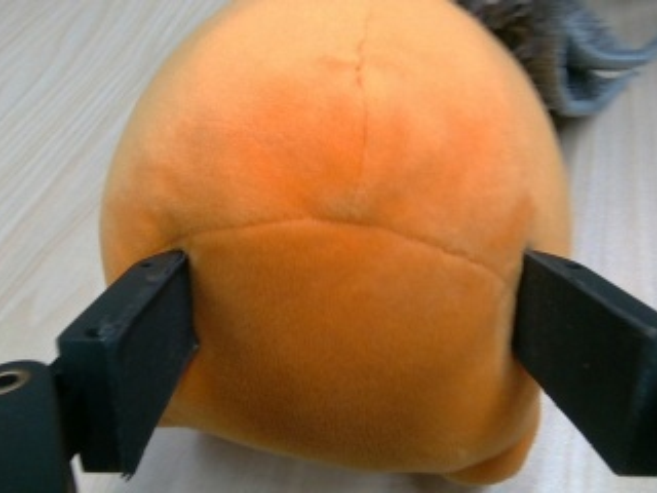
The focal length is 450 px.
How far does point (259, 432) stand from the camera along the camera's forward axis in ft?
0.300

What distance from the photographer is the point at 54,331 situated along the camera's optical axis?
16.5cm

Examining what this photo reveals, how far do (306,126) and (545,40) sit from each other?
0.486ft

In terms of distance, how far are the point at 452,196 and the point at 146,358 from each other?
0.059 meters

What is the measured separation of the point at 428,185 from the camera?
0.081 m

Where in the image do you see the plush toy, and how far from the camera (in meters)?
(339, 185), 0.080 meters

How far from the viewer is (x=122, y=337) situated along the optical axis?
0.059 meters

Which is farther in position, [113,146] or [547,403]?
[113,146]

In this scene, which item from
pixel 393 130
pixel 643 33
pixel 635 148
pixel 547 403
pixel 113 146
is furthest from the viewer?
pixel 643 33

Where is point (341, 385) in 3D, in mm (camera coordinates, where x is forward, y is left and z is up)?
(85, -2, -26)

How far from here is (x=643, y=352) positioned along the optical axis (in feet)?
0.209

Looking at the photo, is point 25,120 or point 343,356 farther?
point 25,120

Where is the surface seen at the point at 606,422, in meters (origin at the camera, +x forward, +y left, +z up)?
(0.070, -0.043, -0.027)

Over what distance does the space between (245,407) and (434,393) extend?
3.8 cm

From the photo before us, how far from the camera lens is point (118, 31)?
285mm

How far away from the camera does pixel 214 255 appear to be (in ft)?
0.275

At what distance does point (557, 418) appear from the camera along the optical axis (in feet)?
0.447

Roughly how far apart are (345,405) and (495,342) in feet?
0.105
